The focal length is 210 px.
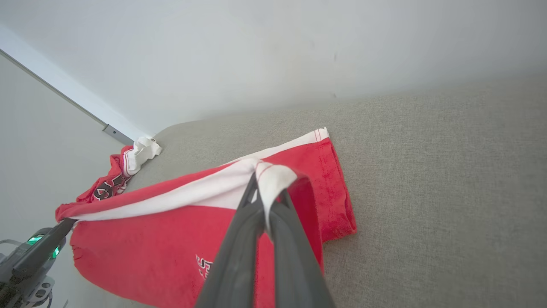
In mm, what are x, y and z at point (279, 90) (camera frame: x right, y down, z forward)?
(10, -192, 505)

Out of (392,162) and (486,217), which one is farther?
(392,162)

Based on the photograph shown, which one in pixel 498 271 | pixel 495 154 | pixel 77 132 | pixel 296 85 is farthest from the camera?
pixel 77 132

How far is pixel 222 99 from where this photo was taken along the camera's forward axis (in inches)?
24.08

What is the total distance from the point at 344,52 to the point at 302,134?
0.574 feet

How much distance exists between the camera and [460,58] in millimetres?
311

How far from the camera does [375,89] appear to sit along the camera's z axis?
1.343 feet

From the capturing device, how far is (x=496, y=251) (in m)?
0.150

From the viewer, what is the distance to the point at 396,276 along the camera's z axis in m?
0.172

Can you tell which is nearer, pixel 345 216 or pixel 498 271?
pixel 498 271

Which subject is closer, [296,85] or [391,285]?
[391,285]

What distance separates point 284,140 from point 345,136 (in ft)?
0.349

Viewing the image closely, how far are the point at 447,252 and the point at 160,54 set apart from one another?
72.4 cm

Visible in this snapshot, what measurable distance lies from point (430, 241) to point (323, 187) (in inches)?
4.77

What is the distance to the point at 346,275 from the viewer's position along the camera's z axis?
0.629 ft

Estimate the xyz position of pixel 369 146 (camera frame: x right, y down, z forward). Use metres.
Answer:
(0.125, -0.030, 0.275)

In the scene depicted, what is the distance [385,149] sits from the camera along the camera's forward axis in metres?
0.260

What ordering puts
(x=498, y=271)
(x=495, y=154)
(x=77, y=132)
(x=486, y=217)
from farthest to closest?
(x=77, y=132) → (x=495, y=154) → (x=486, y=217) → (x=498, y=271)

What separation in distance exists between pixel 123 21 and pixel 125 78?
9.87 inches

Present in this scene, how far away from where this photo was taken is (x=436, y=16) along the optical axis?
28.5 cm

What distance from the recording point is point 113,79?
0.751 meters

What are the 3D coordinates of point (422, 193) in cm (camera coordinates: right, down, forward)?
(14.7, 2.4, 20.4)

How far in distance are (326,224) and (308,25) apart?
34.4cm
